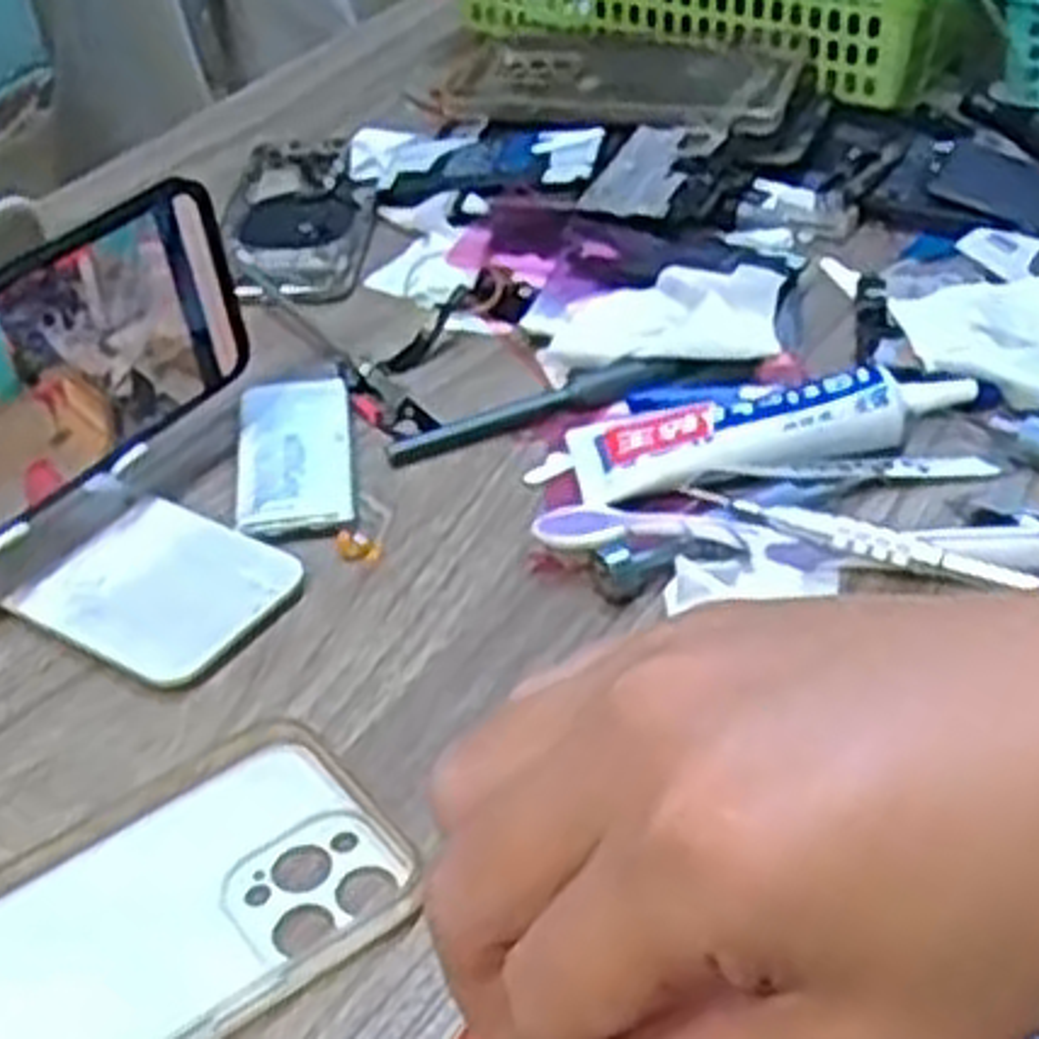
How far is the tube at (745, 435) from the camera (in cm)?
53.5
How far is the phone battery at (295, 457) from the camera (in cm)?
55.3
